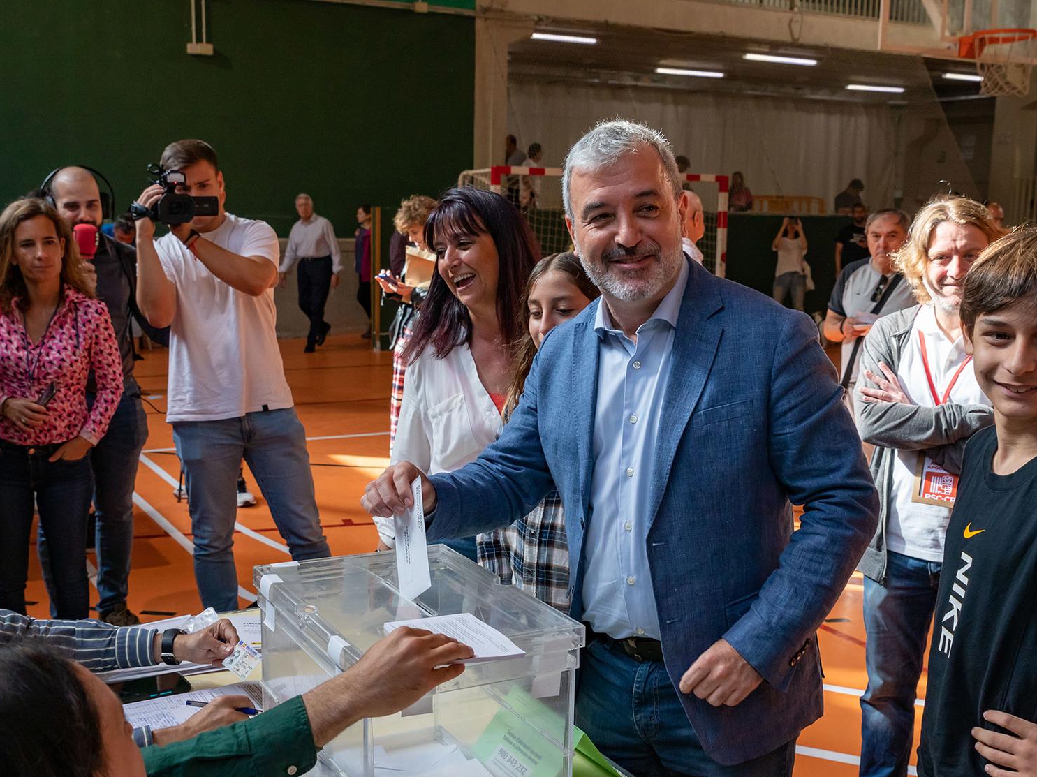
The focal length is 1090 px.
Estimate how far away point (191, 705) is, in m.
2.26
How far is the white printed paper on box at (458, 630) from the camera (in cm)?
164.6
